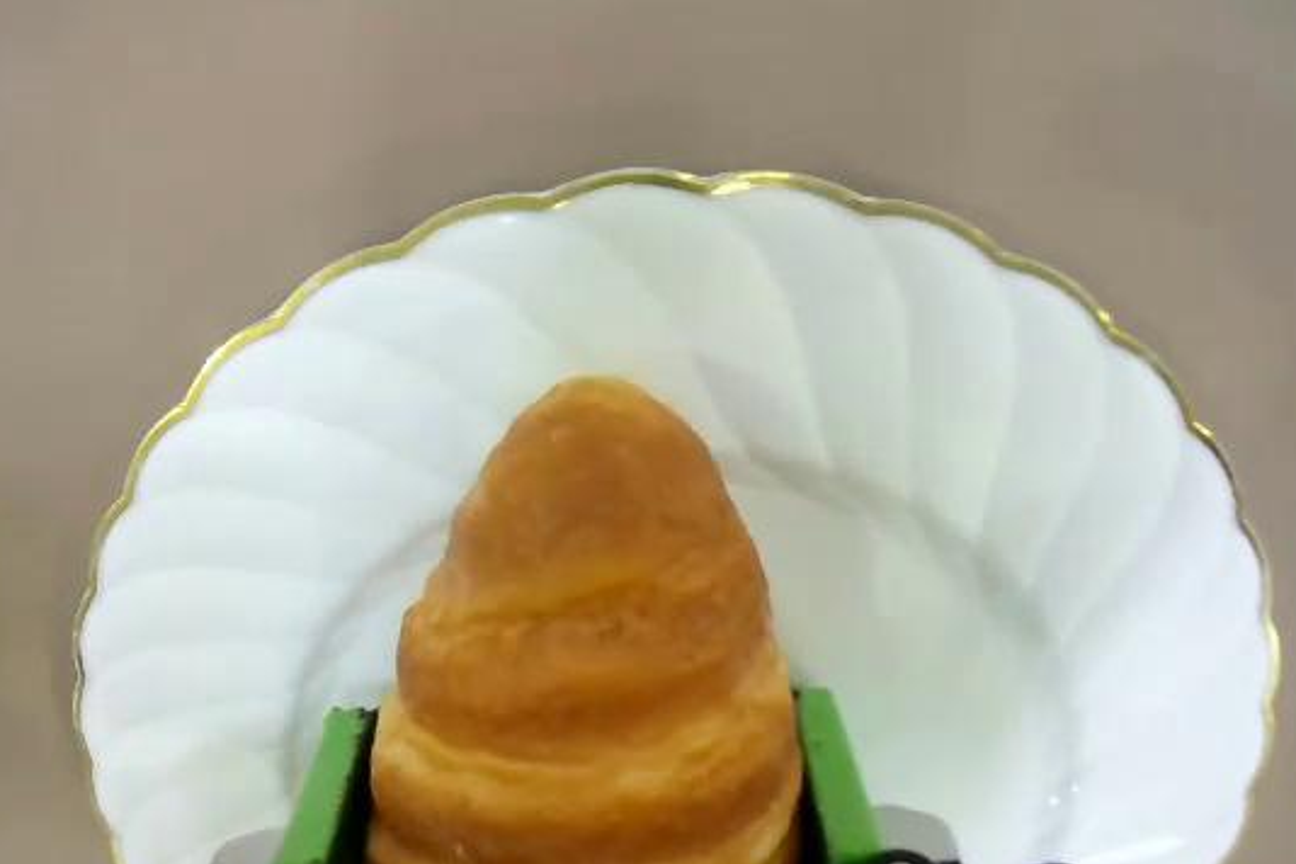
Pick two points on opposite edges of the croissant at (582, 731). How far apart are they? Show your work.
Real size ≈ 5.7 cm
Edges: (376, 725), (798, 738)
Size in pixels = √((798 − 376)² + (738 − 725)²) = 422 px
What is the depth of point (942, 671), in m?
0.125
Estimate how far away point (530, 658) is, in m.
0.101
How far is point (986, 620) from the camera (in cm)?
12.0
